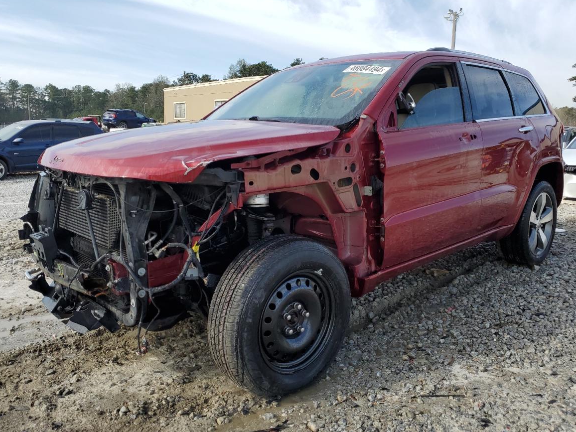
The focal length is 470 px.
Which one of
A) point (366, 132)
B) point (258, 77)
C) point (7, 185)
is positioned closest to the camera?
point (366, 132)

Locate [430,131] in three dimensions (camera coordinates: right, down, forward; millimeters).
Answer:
(1023, -604, 3398)

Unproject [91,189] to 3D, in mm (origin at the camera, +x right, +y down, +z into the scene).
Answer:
(-1107, -149, 2673)

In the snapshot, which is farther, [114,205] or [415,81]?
[415,81]

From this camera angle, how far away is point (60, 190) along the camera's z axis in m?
3.10

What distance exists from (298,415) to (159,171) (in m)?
1.49

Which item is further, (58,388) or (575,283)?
(575,283)

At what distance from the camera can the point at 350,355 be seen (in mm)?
3227

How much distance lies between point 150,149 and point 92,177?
19.3 inches

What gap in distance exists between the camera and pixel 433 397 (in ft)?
8.94

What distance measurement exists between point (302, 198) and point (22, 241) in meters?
4.41

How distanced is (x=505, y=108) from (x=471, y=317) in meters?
1.97

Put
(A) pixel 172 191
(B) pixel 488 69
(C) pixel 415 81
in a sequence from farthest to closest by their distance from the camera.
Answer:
(B) pixel 488 69, (C) pixel 415 81, (A) pixel 172 191

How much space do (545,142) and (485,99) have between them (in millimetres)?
1158

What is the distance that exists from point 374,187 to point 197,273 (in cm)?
129

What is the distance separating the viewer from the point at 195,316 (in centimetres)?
376

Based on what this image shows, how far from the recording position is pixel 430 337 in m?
3.48

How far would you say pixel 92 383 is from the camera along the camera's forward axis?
2869mm

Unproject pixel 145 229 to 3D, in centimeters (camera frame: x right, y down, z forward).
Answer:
(-74, 7, 247)

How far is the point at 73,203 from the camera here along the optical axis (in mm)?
3003

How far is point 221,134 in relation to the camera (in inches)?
105

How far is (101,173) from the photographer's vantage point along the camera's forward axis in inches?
94.4

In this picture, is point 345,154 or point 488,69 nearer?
point 345,154
